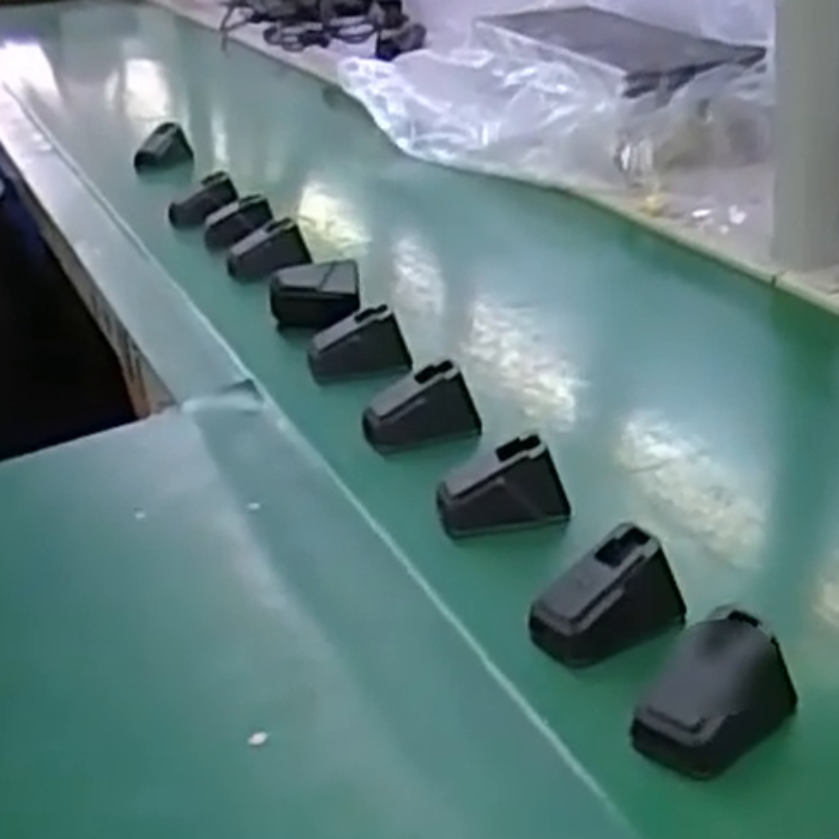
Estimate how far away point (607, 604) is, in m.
0.568
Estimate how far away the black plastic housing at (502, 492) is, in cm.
68.8
